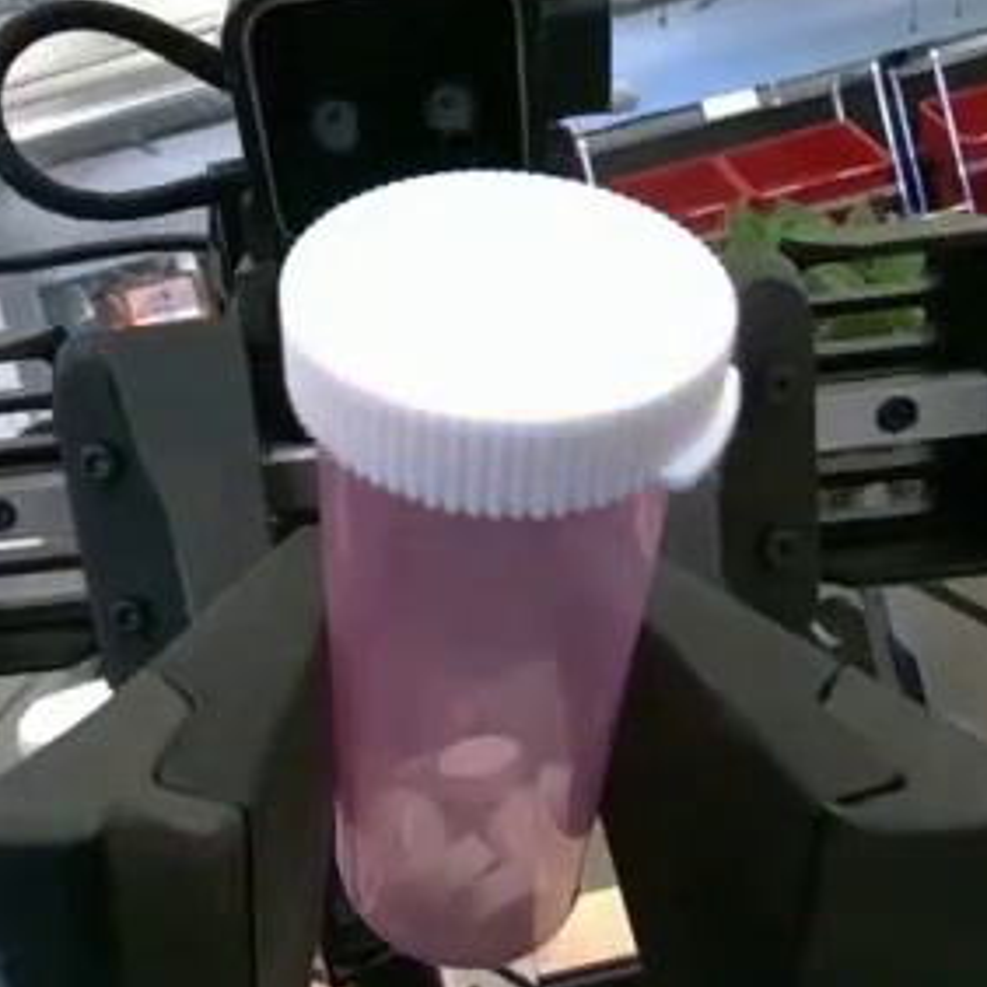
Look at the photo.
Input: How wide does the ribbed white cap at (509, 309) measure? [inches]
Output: 1.0
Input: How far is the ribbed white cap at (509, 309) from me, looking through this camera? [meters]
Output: 0.069
